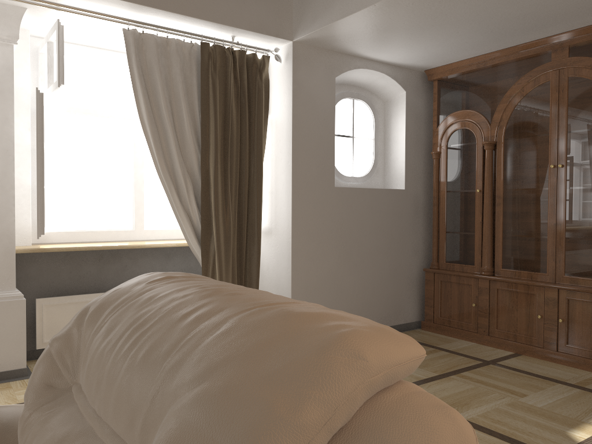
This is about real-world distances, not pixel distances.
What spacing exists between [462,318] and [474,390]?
1270 mm

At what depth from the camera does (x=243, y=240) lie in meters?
3.71

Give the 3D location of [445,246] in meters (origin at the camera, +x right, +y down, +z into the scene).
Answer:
(1.29, 0.21, 4.42)

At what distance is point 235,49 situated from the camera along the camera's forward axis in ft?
13.0

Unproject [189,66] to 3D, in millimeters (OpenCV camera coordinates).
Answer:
(-723, -1058, 3495)

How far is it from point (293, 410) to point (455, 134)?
4035 mm

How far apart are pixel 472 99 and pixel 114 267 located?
316 cm

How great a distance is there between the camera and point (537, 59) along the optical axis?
375cm

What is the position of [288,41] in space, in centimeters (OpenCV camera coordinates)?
(-6, -133, 376)

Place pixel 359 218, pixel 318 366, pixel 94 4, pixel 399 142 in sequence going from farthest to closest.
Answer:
pixel 399 142 → pixel 359 218 → pixel 94 4 → pixel 318 366

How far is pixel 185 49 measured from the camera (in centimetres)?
347

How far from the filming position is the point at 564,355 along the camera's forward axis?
3.54 meters

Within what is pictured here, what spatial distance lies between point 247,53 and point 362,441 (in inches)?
149

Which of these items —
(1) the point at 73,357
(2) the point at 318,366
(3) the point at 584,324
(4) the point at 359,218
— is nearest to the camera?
(2) the point at 318,366

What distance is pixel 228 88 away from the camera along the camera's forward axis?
3.58 metres

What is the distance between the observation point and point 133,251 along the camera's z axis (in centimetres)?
402

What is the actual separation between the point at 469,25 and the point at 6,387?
370 centimetres

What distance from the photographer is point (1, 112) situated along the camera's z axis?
3157 millimetres

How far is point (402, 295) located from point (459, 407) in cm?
178

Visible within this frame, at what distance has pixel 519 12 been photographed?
10.5ft

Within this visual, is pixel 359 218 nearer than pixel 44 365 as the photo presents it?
No

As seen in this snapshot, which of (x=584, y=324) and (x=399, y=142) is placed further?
(x=399, y=142)

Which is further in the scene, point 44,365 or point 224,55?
point 224,55
